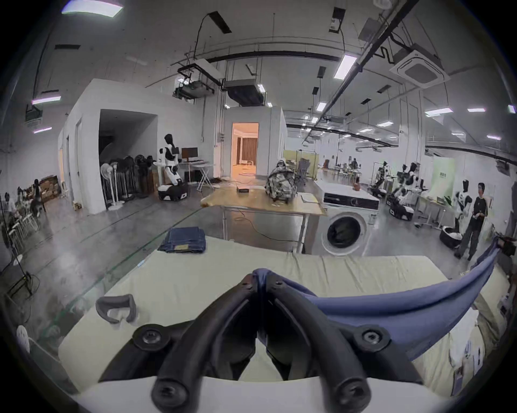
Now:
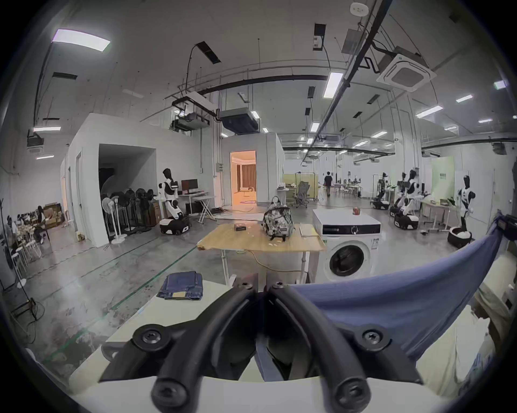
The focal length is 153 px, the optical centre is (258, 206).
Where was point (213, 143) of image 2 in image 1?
[216, 113]
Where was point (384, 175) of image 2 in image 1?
[385, 164]
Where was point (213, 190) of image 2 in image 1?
[213, 160]
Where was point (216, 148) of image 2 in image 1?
[219, 118]
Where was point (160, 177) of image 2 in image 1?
[161, 142]
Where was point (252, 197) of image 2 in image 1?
[251, 170]
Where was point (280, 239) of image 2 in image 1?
[283, 202]
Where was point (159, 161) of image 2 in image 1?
[160, 128]
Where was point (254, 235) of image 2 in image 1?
[257, 197]
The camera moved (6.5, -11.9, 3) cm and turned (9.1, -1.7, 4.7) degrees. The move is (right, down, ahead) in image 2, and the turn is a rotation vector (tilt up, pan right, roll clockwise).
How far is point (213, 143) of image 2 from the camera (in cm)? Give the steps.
In image 1: (216, 113)
Lens distortion: too large to triangulate
Depth by eye: about 553.0 cm
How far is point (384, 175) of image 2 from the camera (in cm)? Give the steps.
In image 1: (385, 164)
Lens distortion: too large to triangulate
Depth by eye: about 472.3 cm
